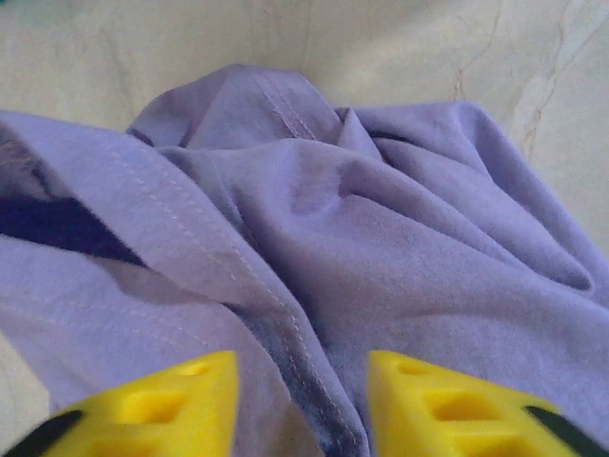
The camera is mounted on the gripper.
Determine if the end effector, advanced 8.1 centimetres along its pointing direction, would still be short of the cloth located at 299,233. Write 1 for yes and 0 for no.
0

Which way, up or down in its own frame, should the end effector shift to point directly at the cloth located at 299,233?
up

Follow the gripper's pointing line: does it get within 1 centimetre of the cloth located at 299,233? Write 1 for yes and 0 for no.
0

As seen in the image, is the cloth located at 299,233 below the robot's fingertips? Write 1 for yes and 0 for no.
0

